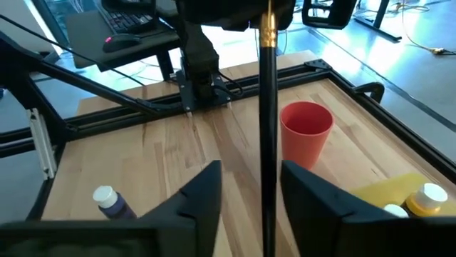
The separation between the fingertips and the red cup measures 33.7 cm.
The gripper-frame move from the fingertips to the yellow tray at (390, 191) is 23.0 cm right, 15.8 cm down and 19.9 cm forward.
